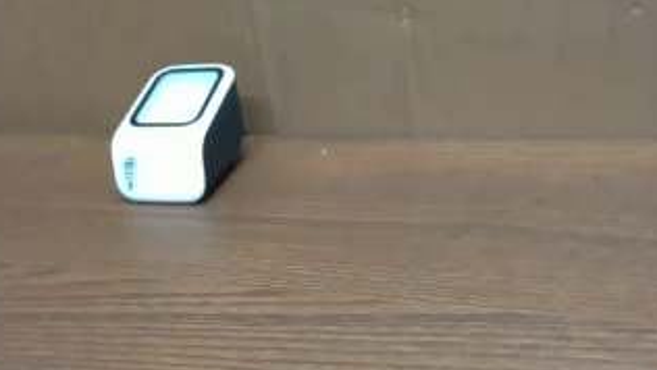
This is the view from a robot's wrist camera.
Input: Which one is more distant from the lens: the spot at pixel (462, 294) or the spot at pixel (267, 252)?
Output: the spot at pixel (267, 252)
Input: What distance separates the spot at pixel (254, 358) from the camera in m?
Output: approximately 0.395 m
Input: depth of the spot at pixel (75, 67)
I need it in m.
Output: approximately 0.765 m
